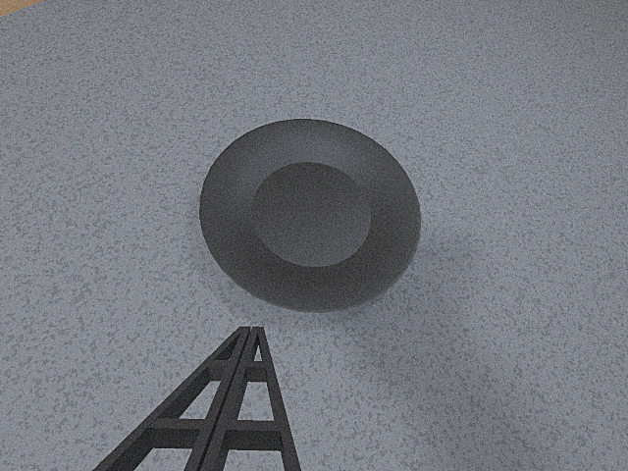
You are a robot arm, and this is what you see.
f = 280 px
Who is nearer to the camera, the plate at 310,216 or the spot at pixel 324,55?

The plate at 310,216

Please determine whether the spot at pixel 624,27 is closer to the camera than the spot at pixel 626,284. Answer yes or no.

No

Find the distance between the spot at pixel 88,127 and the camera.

33.2 cm

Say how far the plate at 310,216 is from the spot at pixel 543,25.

64.2 cm

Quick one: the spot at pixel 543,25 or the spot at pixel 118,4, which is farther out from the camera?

The spot at pixel 543,25

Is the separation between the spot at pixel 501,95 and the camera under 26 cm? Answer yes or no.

No

